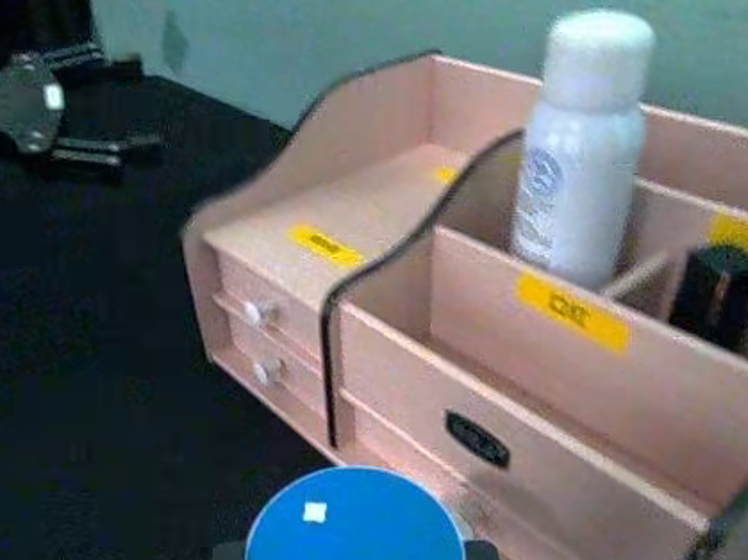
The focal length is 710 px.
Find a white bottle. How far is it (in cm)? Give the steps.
Pixel: (586, 125)
Edge pixels: (556, 273), (610, 11)
Span in the image = sqrt((610 - 556)^2 + (273 - 11)^2) = 268 px
Physical span ≈ 9.7 cm
Depth = focal length * physical span / span in the image = 710 * 9.7 / 268 = 25.7 cm
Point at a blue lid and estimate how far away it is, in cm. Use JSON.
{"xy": [356, 553], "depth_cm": 14.9}
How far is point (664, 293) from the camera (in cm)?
30.2
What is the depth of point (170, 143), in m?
0.712
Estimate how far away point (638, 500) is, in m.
0.210
